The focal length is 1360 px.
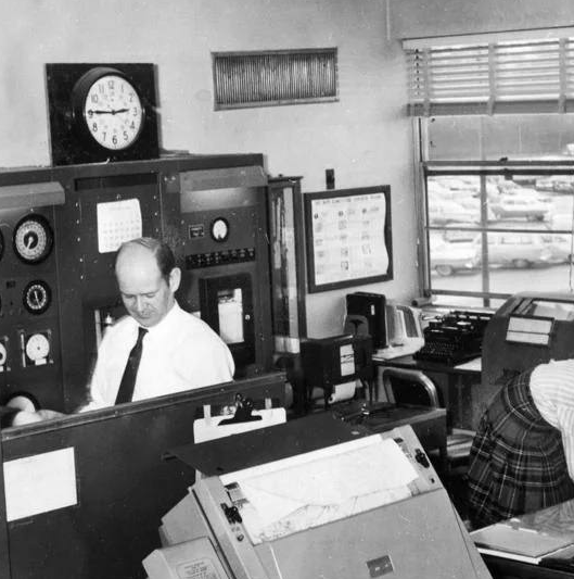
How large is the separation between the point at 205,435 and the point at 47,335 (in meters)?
2.65

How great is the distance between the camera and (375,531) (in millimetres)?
2823

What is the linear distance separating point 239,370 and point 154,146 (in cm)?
113

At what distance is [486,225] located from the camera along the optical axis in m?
7.66

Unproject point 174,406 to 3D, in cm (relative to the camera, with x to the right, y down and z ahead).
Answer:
(-26, 27, 313)

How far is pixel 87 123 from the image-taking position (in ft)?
20.4

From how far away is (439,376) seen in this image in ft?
23.0

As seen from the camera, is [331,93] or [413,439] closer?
[413,439]

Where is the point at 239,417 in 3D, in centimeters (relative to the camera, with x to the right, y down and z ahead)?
(-11, 31, 326)

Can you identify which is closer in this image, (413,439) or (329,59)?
(413,439)

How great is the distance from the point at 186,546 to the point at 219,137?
4.56 meters

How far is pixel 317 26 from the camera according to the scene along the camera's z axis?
7.52 metres

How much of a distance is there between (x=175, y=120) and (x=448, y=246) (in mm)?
2036

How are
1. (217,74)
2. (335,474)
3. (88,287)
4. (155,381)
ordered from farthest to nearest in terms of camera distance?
(217,74), (88,287), (155,381), (335,474)

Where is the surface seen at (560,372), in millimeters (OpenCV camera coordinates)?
(949, 286, 4675)

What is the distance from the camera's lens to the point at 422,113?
7938mm

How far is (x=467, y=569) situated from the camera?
294 centimetres

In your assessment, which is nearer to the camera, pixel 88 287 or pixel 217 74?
pixel 88 287

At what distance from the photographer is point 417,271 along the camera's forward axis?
8133 mm

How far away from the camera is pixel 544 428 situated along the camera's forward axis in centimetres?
477

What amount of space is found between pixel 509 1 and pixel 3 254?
3276mm

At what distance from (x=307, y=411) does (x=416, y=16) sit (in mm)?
2536

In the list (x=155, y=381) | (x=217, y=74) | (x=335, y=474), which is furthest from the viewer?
(x=217, y=74)
